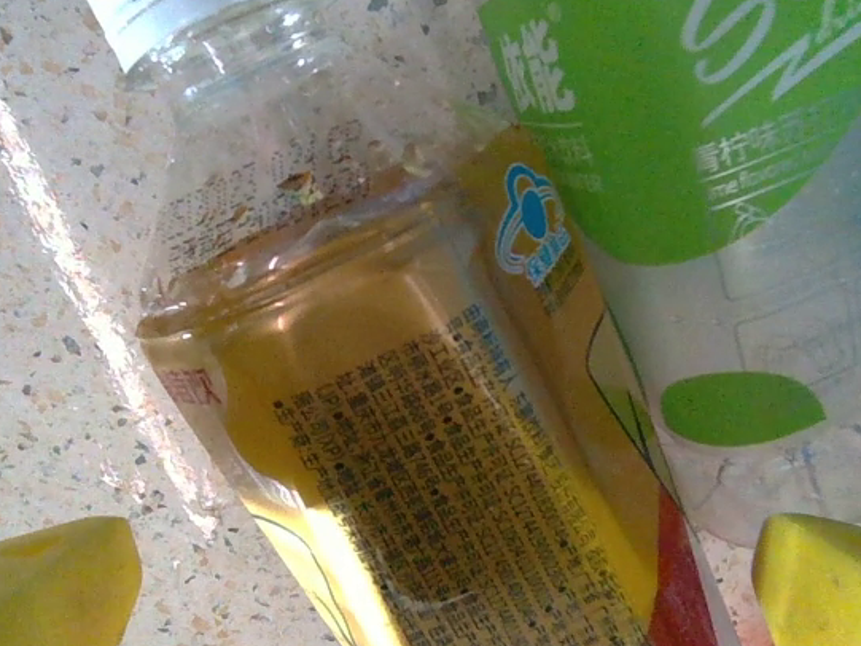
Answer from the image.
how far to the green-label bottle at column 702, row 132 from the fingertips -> 2.6 in
